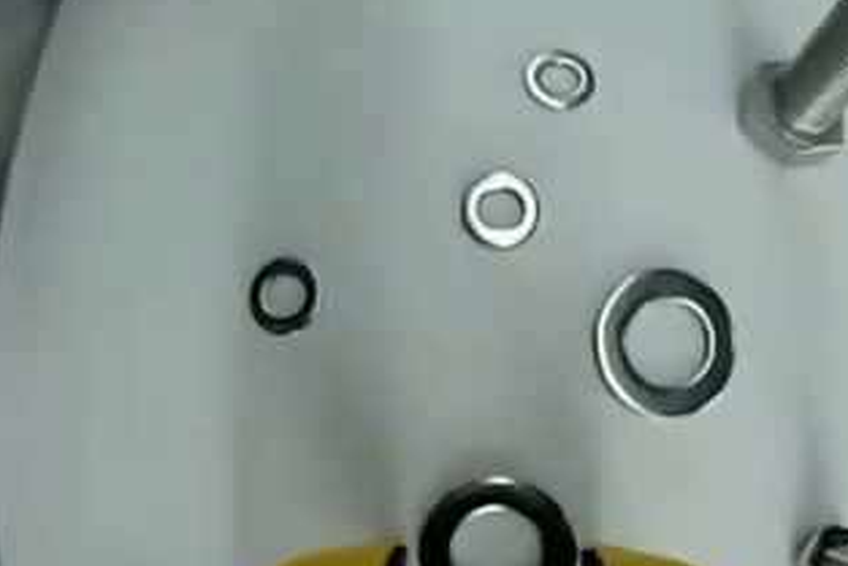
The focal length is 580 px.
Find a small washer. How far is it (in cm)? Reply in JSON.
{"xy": [499, 185], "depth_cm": 14.0}
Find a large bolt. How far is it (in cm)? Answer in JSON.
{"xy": [795, 98], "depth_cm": 12.5}
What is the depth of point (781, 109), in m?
0.130
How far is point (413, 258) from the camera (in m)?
0.136
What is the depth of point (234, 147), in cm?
14.4
